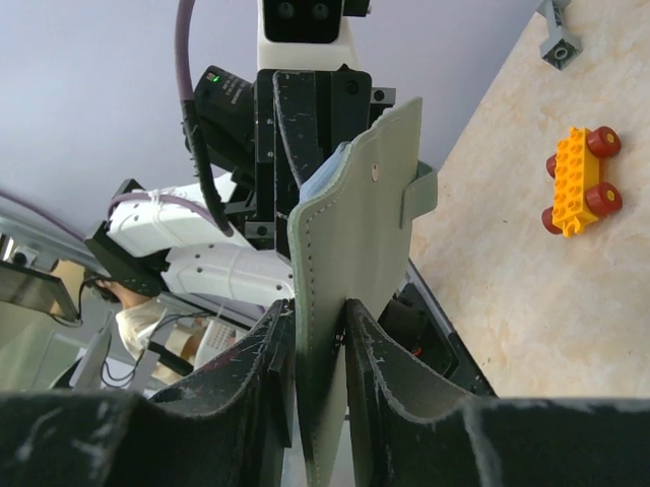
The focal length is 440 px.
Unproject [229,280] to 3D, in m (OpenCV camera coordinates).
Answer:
(-0.114, 0.044, 0.522)

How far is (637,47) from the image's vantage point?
0.43 m

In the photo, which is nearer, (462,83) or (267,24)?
(267,24)

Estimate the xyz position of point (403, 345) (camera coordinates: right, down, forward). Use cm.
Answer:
(9.7, 12.5, 53.7)

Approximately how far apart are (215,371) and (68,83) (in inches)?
31.19

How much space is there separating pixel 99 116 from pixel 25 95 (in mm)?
115

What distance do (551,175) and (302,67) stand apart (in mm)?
301

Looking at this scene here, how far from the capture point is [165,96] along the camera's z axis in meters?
0.73

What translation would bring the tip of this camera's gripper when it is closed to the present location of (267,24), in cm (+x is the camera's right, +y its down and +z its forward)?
(-2.9, -13.9, 8.7)

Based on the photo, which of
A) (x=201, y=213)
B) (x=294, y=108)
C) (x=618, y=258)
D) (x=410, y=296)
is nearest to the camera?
(x=294, y=108)

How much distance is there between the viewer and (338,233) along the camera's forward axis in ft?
0.42

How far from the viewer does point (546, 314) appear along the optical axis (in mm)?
389

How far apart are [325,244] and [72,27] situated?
761mm

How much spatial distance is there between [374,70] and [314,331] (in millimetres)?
697

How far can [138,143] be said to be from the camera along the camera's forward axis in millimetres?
751

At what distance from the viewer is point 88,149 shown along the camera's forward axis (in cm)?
75.1

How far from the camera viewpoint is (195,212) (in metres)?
0.43

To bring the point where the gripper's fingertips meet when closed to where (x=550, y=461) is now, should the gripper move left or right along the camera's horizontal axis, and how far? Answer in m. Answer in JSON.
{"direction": "right", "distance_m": 0.018}

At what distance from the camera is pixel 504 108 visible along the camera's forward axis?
0.63 m

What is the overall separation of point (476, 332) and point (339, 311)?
1.234ft

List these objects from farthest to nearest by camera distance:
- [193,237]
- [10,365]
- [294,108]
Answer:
[10,365], [193,237], [294,108]

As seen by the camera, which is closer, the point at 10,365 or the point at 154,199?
the point at 154,199

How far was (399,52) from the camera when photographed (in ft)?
2.38

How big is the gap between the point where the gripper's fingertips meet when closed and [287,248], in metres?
0.10

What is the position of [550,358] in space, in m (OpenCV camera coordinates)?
(0.190, 0.097, 0.364)

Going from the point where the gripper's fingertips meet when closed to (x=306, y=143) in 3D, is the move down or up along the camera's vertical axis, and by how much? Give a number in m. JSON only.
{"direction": "up", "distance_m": 0.072}

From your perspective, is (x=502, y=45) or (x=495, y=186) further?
(x=502, y=45)
